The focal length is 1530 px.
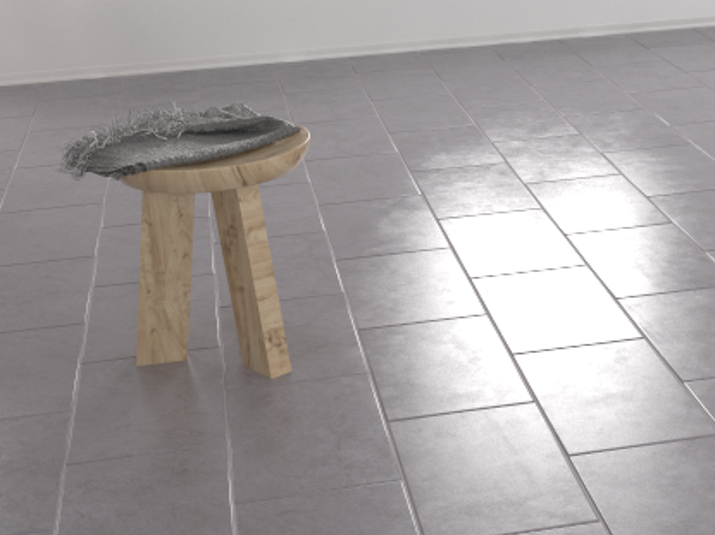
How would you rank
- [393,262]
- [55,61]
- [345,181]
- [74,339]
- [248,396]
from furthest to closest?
[55,61] > [345,181] > [393,262] > [74,339] > [248,396]

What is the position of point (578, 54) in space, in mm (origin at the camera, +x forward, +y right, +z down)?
(6213, 905, -880)

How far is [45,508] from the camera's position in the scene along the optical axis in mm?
2820

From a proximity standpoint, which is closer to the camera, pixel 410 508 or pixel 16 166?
pixel 410 508

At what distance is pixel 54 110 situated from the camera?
5.86 metres

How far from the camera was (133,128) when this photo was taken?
3315 millimetres

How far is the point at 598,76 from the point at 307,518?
347cm

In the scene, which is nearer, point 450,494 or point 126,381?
point 450,494

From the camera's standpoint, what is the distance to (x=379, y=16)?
6433 mm

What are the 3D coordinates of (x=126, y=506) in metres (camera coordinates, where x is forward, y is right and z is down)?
(2.80, -0.40, 0.42)

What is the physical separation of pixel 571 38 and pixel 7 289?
3.30 m

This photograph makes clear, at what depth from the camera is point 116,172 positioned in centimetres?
315

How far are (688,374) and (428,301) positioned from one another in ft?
2.45

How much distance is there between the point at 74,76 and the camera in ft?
20.9

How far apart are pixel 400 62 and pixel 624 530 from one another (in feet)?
13.0

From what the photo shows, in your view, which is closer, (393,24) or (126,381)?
(126,381)

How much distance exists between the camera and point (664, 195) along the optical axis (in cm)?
430

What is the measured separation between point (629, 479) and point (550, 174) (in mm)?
1981

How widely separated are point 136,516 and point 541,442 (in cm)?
74

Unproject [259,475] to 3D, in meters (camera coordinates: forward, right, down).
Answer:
(2.86, -0.18, 0.38)

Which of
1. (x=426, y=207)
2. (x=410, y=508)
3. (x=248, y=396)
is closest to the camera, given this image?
(x=410, y=508)

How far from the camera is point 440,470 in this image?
2813 mm

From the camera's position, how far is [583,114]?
5247 millimetres
